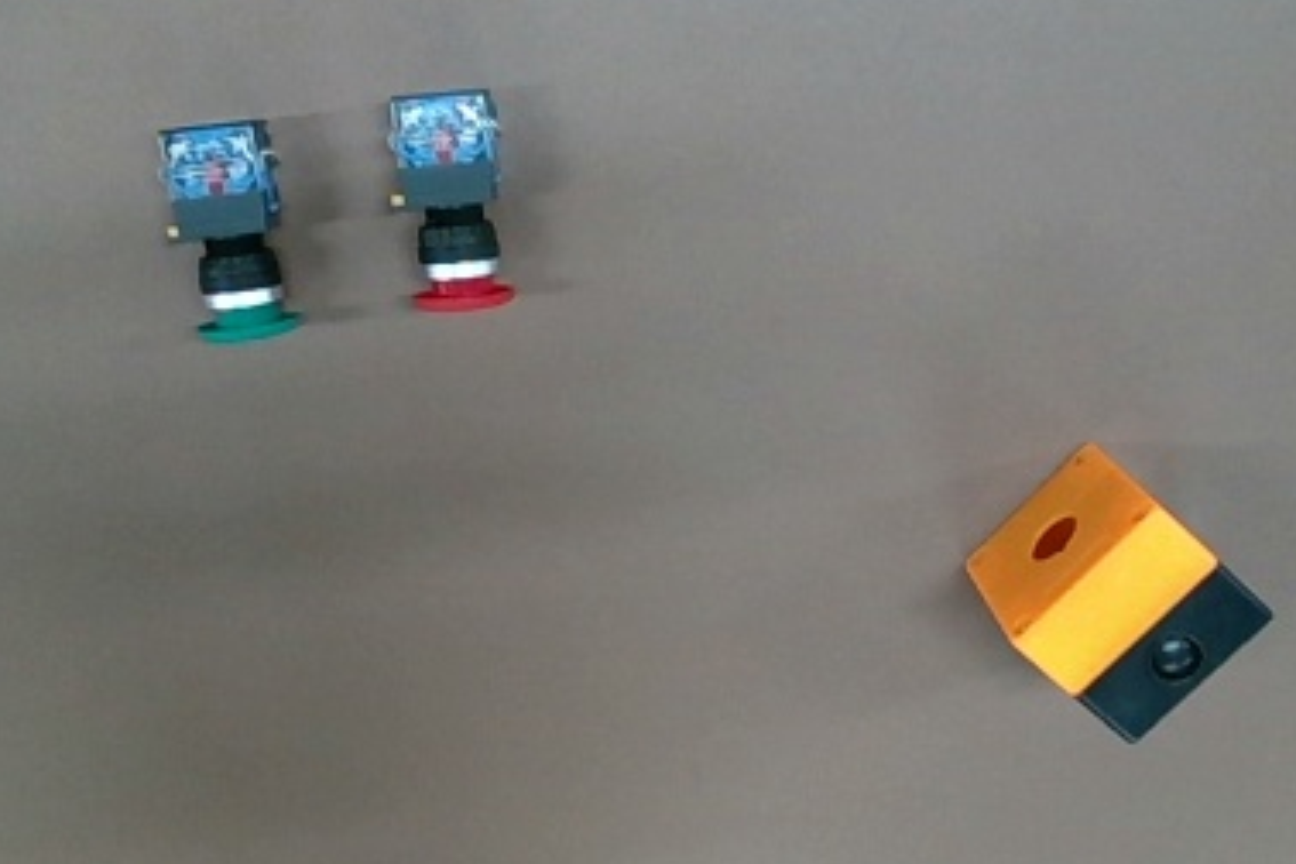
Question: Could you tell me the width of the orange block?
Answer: Best guess: 2.8 inches.

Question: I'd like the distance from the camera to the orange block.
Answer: It's 18.7 inches away.

